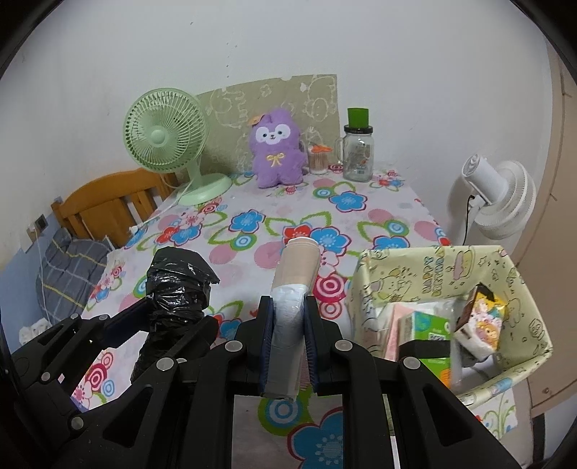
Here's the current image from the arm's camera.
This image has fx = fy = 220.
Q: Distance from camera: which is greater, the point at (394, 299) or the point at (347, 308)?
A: The point at (347, 308).
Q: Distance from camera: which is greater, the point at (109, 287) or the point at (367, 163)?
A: The point at (367, 163).
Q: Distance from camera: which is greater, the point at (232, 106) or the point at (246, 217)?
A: The point at (232, 106).
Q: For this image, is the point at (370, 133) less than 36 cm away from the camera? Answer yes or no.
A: No.
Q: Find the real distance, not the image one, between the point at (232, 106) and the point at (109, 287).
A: 57.8 cm.
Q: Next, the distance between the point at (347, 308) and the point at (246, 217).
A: 29.3 cm.
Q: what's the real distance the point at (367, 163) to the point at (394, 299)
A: 38.6 cm.
